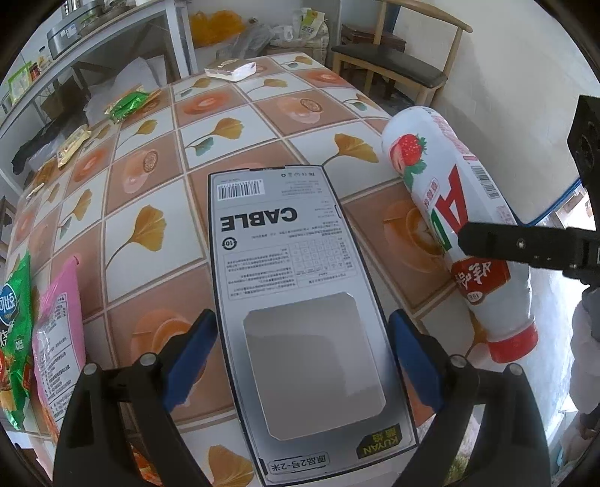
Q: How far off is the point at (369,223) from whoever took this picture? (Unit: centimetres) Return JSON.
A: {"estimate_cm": 15.8}
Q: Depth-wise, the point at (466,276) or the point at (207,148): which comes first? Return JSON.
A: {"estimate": "point at (466,276)"}
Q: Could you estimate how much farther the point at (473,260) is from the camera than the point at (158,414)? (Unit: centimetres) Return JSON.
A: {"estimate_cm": 6.4}
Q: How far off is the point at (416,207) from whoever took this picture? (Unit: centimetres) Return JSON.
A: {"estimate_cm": 16.7}
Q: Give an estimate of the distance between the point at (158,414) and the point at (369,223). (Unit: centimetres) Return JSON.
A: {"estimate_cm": 15.9}
